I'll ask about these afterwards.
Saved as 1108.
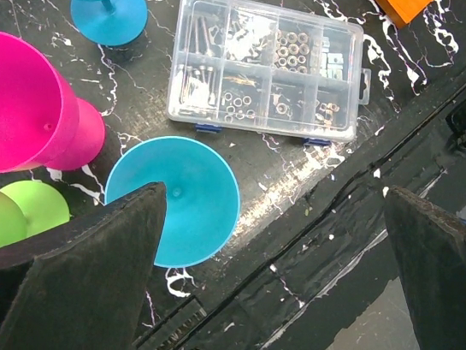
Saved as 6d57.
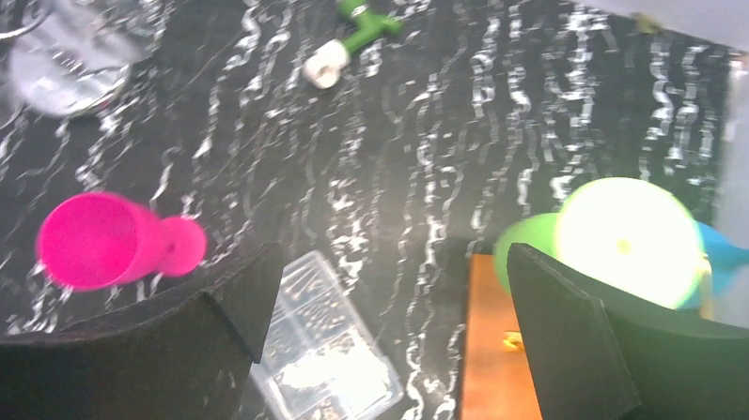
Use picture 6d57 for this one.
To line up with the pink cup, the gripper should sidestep left.
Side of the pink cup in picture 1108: left.
